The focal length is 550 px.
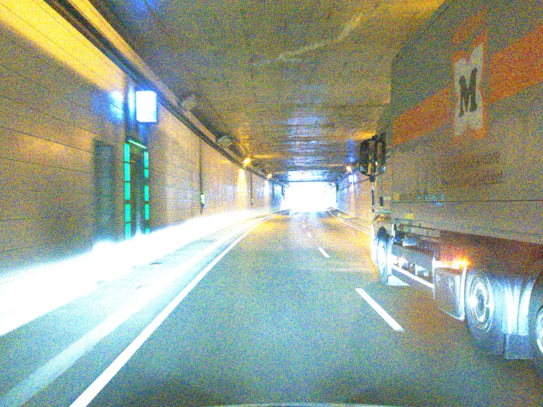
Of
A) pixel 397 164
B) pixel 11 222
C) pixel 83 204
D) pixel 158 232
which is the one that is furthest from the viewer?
pixel 158 232

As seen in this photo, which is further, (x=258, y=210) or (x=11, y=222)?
(x=258, y=210)

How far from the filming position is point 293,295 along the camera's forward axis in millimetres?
8931

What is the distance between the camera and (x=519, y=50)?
16.0 feet

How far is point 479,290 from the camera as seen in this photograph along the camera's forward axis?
235 inches

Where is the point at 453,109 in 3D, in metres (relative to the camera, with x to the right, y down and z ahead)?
(2.20, -1.08, 6.55)

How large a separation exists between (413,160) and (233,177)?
25.8 metres

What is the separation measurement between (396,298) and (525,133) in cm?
449

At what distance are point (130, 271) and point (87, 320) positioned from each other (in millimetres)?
3971

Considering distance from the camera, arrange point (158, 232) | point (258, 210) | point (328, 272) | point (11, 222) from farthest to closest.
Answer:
point (258, 210)
point (158, 232)
point (328, 272)
point (11, 222)

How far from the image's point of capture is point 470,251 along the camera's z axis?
6736mm

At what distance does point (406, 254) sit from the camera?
8.57 metres

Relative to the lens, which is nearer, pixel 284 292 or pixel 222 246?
pixel 284 292

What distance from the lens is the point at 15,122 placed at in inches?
229

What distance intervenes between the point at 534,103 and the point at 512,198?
86 centimetres

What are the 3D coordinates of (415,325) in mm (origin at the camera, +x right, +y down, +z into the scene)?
(1829, 1483, 6951)

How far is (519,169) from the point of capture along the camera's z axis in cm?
486

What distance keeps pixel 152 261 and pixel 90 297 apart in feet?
15.0

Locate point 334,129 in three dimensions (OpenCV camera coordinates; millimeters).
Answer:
(2899, -3252, 25245)

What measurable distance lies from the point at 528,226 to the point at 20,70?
530 cm

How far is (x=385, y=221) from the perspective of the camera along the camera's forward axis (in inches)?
417

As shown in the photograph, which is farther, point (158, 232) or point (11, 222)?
point (158, 232)

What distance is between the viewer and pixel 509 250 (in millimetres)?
5376
